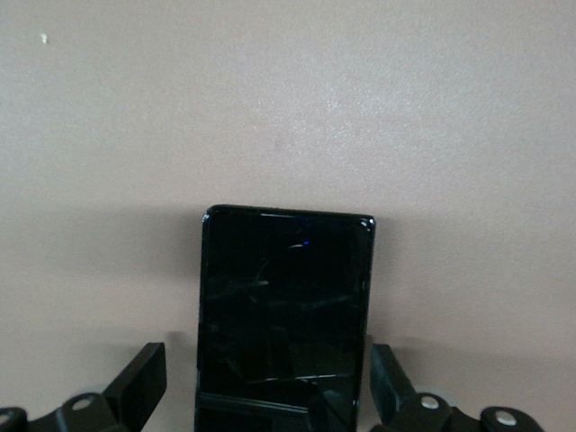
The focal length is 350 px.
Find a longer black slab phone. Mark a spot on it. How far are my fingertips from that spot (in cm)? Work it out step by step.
Where the fingertips would meet: pixel (268, 351), depth ≈ 16.4 cm
Longer black slab phone: pixel (284, 279), depth ≈ 14.2 cm
Forward = object depth - fingertip depth = 14.2 - 16.4 = -2.2 cm
Right of the fingertips ≈ 0.8 cm
Down from the fingertips ≈ -3.8 cm
Distance = sqrt(forward^2 + right^2 + down^2) = sqrt((-2.2)^2 + 0.8^2 + (-3.8)^2) = 4.5 cm
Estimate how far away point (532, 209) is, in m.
0.14
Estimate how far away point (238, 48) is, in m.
0.14
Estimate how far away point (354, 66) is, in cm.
14.2
